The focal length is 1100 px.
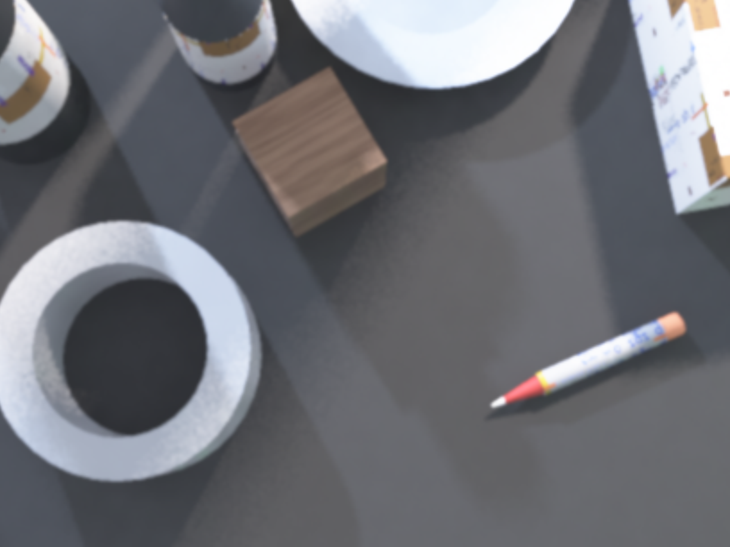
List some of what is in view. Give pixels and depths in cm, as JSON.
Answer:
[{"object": "cube", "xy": [312, 151], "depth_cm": 48.7}, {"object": "bottle", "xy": [213, 0], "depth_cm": 44.7}]

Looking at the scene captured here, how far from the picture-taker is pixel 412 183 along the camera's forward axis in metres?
0.54

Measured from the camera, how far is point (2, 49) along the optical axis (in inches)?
16.63

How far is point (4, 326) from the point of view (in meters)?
0.48

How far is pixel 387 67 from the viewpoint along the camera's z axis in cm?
52.5

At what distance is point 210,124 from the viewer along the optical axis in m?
0.54

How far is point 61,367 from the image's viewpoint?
1.709 ft

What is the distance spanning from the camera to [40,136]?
0.51 meters

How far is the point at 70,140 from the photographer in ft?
1.75
